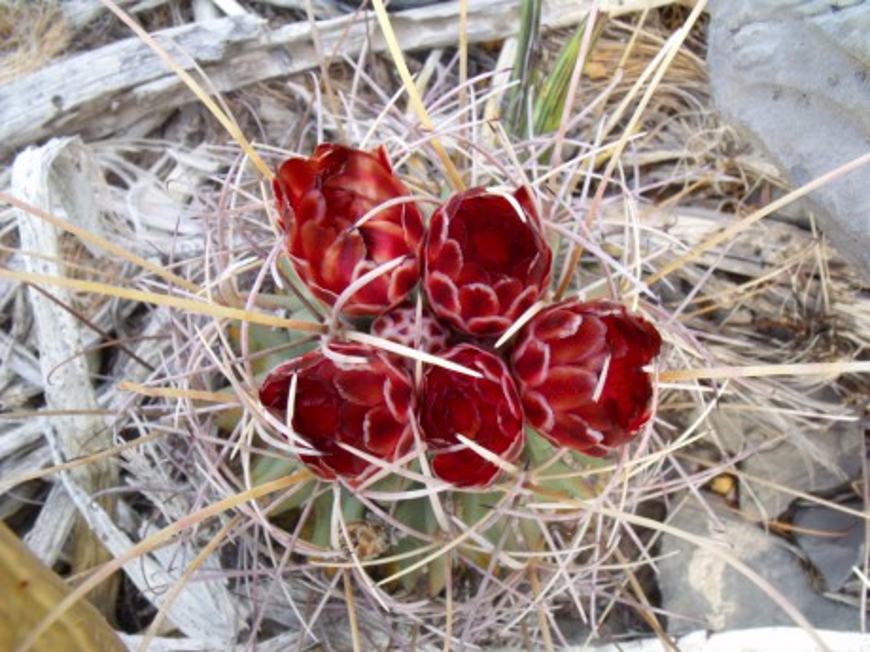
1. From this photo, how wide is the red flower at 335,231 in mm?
26
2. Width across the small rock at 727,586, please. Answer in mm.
25
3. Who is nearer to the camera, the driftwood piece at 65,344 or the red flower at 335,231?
red flower
